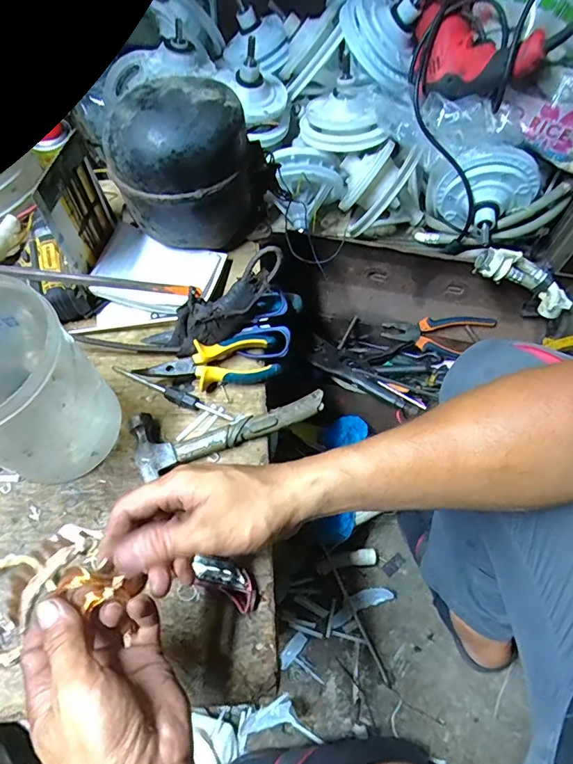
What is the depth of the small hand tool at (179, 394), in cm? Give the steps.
Edges: (113, 369), (232, 420)
True size across the line of sight: about 14.5 cm
Size in the image = sqrt((232 - 113)^2 + (420 - 369)^2) = 129 px
Focal length: about 460 px
Distance = focal length * true size / size in the image = 460 * 14.5 / 129 = 51.7 cm
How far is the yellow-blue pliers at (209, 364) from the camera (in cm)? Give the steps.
Edges: (142, 374), (281, 367)
True size across the line of sight: about 15.6 cm
Size in the image = sqrt((281 - 142)^2 + (374 - 367)^2) = 139 px
Distance = focal length * true size / size in the image = 460 * 15.6 / 139 = 51.6 cm
